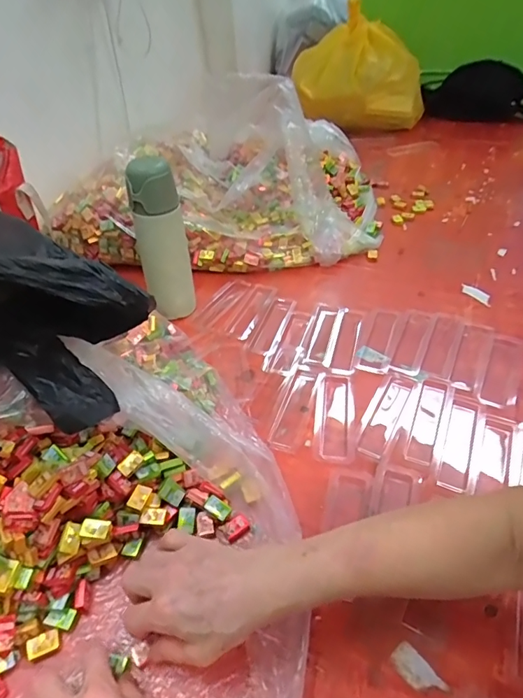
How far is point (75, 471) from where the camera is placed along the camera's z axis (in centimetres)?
43.1

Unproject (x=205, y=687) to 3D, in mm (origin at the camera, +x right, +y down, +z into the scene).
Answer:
(-45, 275, 369)

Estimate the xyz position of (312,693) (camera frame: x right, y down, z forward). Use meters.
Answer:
(0.040, 0.274, 0.361)

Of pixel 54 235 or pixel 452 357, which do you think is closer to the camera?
pixel 452 357

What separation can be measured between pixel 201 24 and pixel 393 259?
102.1 cm

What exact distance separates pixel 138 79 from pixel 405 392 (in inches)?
35.97

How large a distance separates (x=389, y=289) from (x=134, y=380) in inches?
17.61

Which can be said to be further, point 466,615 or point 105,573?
point 105,573

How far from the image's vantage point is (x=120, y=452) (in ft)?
1.58

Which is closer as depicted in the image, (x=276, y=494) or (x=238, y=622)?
(x=238, y=622)

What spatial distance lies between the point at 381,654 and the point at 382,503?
13.5 cm

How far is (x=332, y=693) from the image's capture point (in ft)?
1.18

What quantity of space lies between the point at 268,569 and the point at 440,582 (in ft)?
0.43

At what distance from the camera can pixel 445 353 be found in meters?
0.65

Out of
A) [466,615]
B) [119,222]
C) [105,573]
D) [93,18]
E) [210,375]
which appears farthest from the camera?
[93,18]

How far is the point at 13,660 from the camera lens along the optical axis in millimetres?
387

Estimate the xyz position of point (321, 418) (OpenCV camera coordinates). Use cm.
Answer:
(7.3, 8.5, 55.2)

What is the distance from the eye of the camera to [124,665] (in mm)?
383

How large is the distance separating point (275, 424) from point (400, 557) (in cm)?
24.1

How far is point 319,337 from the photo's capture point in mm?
668

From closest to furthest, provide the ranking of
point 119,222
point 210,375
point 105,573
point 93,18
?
point 105,573
point 210,375
point 119,222
point 93,18

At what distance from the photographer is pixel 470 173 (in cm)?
105.7

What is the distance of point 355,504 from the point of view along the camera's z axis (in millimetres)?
473
